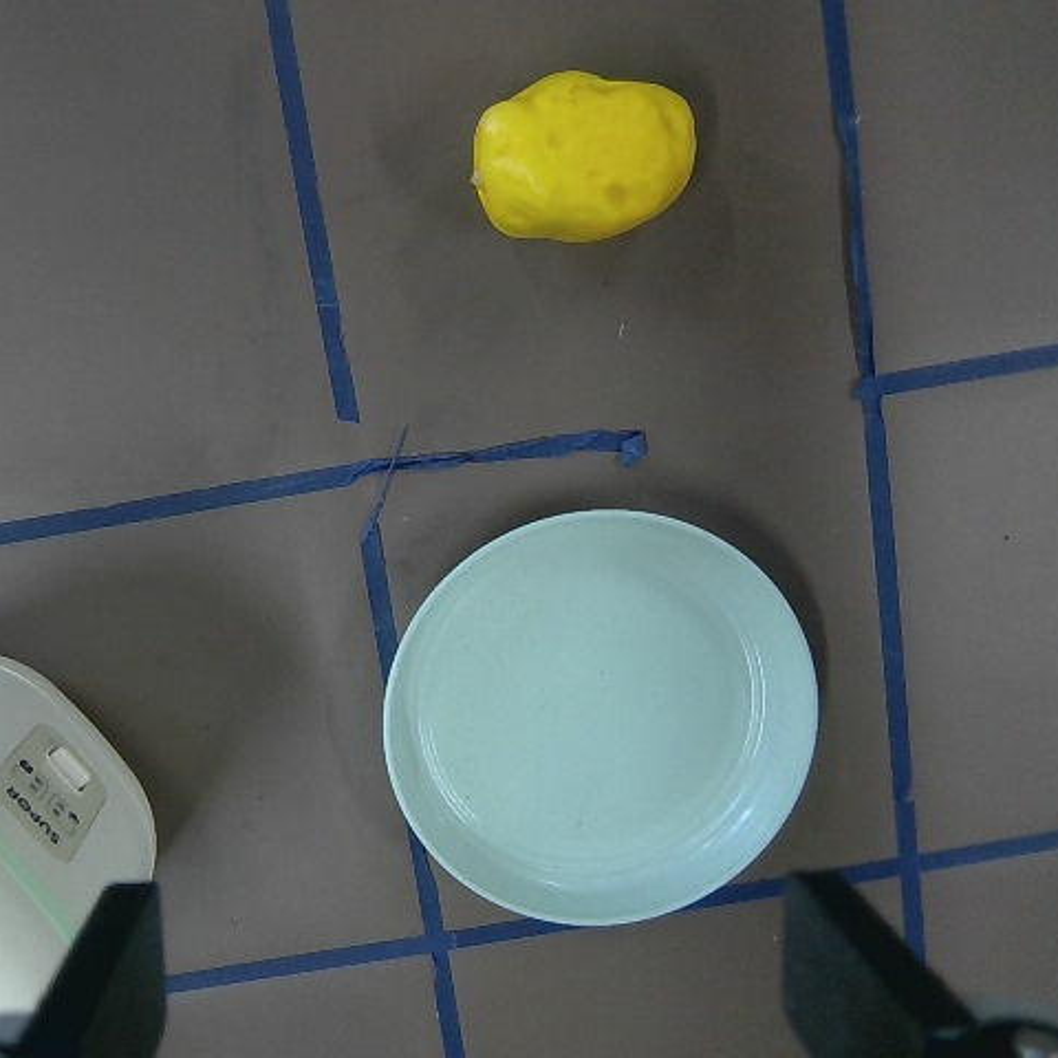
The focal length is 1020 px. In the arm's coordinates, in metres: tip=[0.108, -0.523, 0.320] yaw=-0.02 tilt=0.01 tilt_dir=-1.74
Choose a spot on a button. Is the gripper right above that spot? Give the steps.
Button: at (65, 761)
Spot straight below the gripper: (419, 580)
Error right in the image ≈ -0.146 m
Error up in the image ≈ -0.060 m
Image right, in the arm's axes = (cos(yaw), sin(yaw)) = (cos(-0.02), sin(-0.02)) = (1.000, -0.020)
Image up, in the arm's axes = (-sin(yaw), cos(yaw)) = (0.020, 1.000)
Move = error right · image right + error up · image up = -0.146 · (1.000, -0.020) + (-0.060) · (0.020, 1.000) = (-0.147, -0.057) m
Goal = tip + move = (0.108, -0.523) + (-0.147, -0.057) = (-0.039, -0.580) m
Length of the move = √((-0.147)² + (-0.057)²) = 0.158 m
Lined up (within 0.02 m)? 0.158 ≥ 0.02, so no
